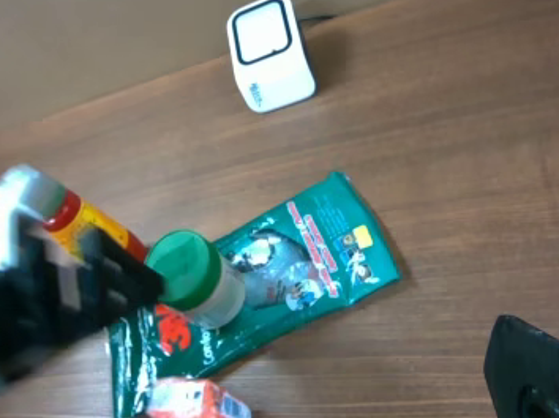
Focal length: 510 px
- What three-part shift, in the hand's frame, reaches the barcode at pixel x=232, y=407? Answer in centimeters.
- Left by 0.6 centimetres, down by 27.3 centimetres, forward by 20.5 centimetres.
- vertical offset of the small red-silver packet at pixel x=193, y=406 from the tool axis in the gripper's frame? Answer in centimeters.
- Down by 25.1 centimetres.
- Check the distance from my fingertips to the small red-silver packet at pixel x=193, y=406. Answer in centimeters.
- ~31.7 centimetres.
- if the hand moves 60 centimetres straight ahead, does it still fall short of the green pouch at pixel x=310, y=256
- No.
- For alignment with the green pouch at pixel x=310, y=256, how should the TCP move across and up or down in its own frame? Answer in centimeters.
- Right by 6.3 centimetres, down by 21.0 centimetres.
